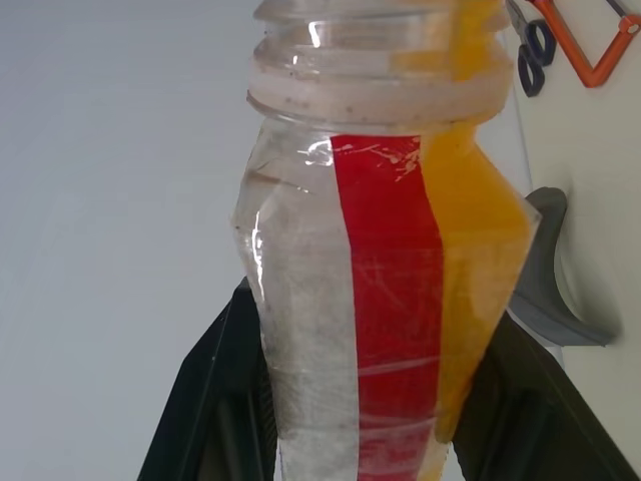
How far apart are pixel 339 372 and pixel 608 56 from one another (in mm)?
401

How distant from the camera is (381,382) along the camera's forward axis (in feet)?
0.205

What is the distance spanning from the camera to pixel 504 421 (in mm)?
62

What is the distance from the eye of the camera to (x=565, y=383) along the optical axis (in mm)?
61

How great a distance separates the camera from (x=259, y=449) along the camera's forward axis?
2.62 inches

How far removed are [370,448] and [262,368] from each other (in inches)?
1.01

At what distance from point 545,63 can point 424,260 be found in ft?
1.629

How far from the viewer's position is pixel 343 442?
72mm

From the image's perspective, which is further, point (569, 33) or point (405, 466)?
point (569, 33)

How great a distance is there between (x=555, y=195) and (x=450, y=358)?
1.434 ft

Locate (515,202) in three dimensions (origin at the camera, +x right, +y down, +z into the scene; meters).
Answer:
(0.030, -0.006, 0.060)

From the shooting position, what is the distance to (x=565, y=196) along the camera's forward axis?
1.389 ft

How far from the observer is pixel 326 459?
75mm

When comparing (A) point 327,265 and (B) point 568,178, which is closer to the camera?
(A) point 327,265

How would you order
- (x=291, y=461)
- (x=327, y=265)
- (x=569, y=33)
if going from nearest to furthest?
(x=327, y=265) < (x=291, y=461) < (x=569, y=33)

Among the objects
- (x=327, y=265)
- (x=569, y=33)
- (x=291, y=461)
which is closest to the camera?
(x=327, y=265)

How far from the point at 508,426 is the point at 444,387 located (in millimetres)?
11

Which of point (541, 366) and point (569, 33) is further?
point (569, 33)

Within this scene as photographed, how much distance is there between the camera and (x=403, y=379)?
0.062m

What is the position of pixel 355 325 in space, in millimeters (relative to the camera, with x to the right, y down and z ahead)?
(5, 12, 59)

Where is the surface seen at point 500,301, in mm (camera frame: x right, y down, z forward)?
(28, 9, 61)

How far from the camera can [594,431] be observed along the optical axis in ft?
0.191
